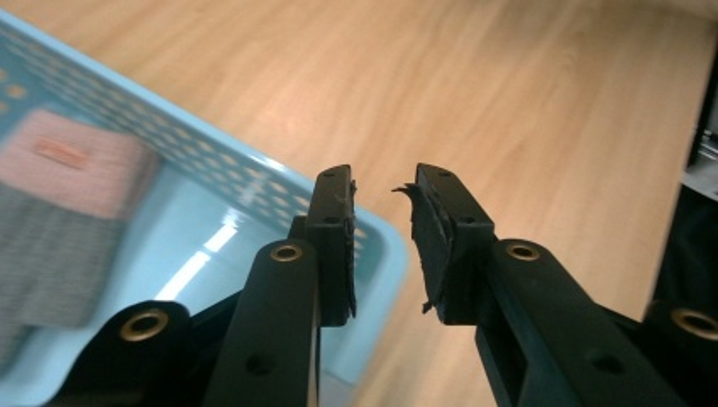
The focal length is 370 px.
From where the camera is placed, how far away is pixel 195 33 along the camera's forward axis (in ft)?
1.03

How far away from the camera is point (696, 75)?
1.102ft

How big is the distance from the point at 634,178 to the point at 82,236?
39.0cm

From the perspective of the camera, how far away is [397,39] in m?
0.33

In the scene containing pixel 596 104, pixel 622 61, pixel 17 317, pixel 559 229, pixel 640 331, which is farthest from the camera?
pixel 622 61

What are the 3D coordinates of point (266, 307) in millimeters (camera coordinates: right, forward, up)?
(-16, 62, -17)

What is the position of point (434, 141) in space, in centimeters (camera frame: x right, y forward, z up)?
(5.9, 28.8, 4.9)

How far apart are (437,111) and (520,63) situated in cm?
10.0

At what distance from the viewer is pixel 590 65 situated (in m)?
0.33

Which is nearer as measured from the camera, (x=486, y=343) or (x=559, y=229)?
(x=486, y=343)

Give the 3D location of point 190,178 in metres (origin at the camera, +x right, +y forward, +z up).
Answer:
(-0.118, 0.257, 0.017)

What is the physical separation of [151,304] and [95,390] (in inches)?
0.70

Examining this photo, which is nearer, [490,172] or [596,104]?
[490,172]

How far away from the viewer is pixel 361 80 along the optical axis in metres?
0.31

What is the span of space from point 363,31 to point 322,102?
3.50 inches

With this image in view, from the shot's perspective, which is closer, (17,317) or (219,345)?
(219,345)

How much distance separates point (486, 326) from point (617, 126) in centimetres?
30.9

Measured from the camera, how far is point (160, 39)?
31.0 cm

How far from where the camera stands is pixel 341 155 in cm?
27.7

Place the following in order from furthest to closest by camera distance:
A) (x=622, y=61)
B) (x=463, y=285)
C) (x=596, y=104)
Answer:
1. (x=622, y=61)
2. (x=596, y=104)
3. (x=463, y=285)

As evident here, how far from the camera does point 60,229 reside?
8.40 inches

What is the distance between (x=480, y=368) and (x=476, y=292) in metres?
0.17

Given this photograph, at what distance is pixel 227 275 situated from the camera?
0.771ft
